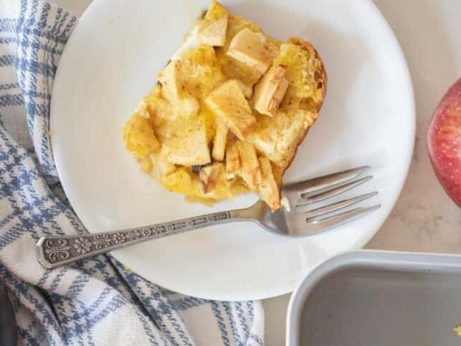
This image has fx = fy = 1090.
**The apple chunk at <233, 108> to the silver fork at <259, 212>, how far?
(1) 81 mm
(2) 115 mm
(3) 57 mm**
(3)

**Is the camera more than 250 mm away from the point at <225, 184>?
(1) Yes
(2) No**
(1)

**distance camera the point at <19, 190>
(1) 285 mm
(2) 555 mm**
(2)

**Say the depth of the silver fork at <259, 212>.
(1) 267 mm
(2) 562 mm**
(2)

